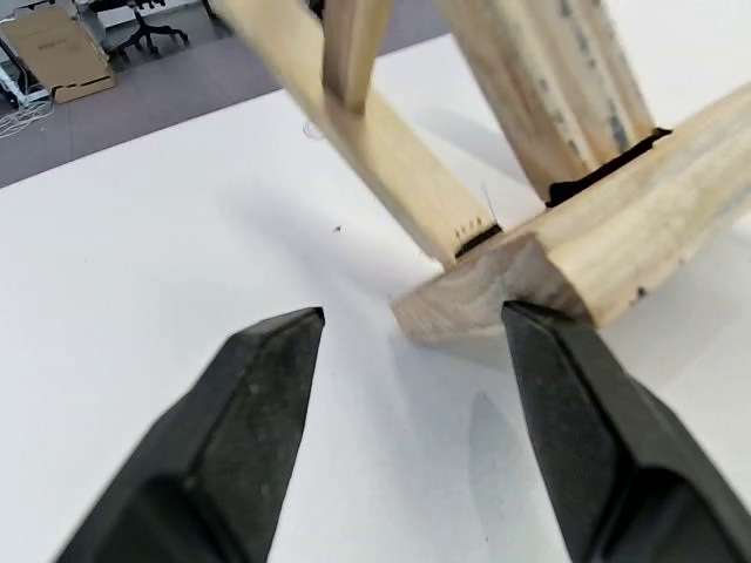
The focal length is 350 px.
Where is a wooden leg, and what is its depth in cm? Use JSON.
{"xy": [590, 257], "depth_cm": 8.0}
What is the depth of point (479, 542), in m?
0.141
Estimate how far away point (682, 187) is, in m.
0.091
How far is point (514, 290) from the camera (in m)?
0.094
